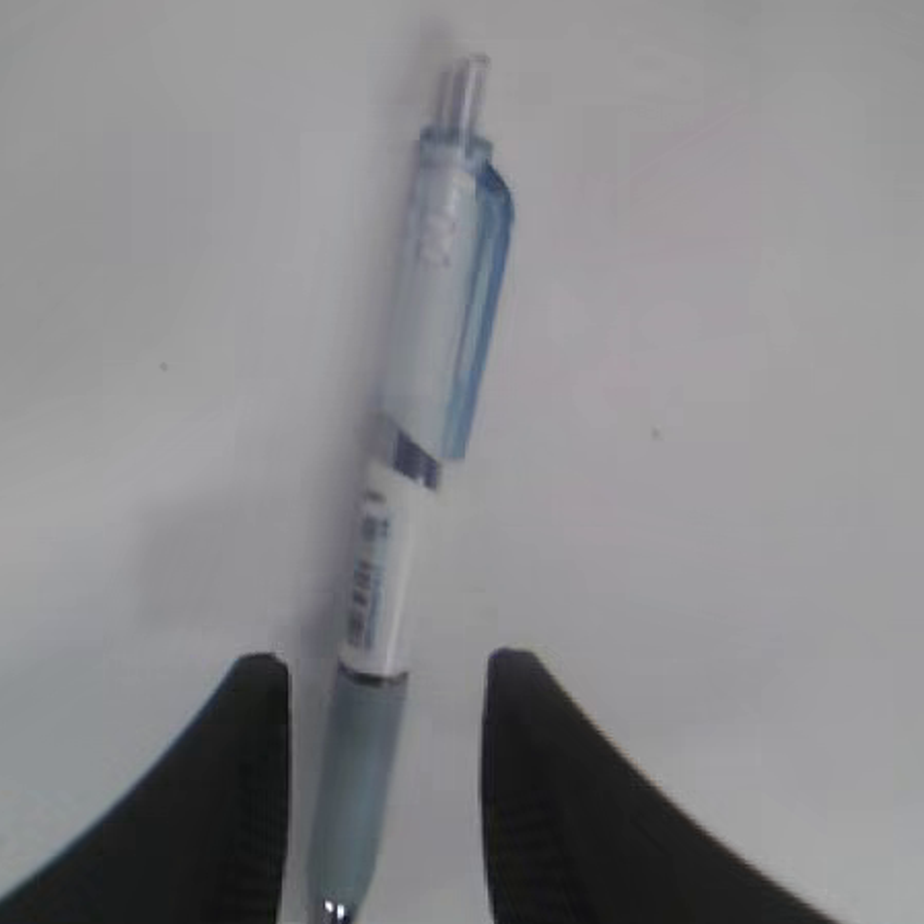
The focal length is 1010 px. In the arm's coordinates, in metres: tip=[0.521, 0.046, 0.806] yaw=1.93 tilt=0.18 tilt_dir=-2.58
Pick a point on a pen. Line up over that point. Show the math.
Pen: pixel (387, 616)
Where the gripper would land: (390, 619)
Error right in the picture ~ -0.001 m
Error up in the picture ~ 0.000 m
Picture right, in the arm's axes = (cos(yaw), sin(yaw)) = (cos(1.93), sin(1.93)) = (-0.352, 0.936)
Picture up, in the arm's axes = (-sin(yaw), cos(yaw)) = (-0.936, -0.352)
Move = error right * picture right + error up * picture up = -0.001 * (-0.352, 0.936) + 0.000 * (-0.936, -0.352) = (0.000, -0.001) m
Goal = tip + move = (0.521, 0.046) + (0.000, -0.001) = (0.521, 0.045) m
Length of the move = sqrt(0.000**2 + (-0.001)**2) = 0.001 m
Lined up before the move (within 0.02 m)? 0.001 < 0.02, so yes
